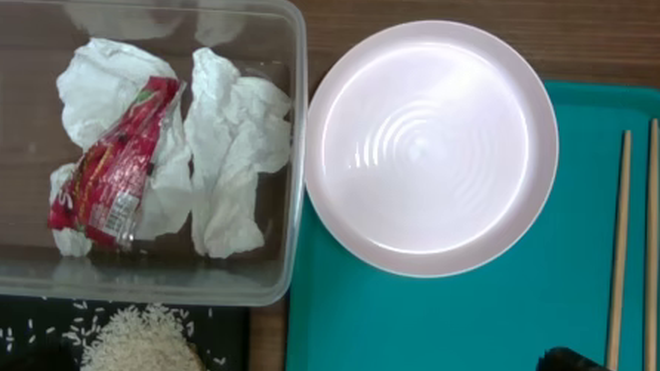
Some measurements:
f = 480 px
1. Find the depth of pixel (175,14). [inches] No need to be exact.
around 12in
2. Pixel (281,59) — depth, in inches? No need to be exact.
around 14in
3. From the camera, how far is pixel (422,89), in inches? No need to be exact.
around 15in
4. How far from the camera would you say pixel (493,368) is, in inches? No need to be exact.
around 15in
5. I'd like the distance from the camera to pixel (561,68). [inches] No need to be exact.
around 15in
6. Tell me the distance from the camera to pixel (332,325). [inches] No need to be exact.
around 15in
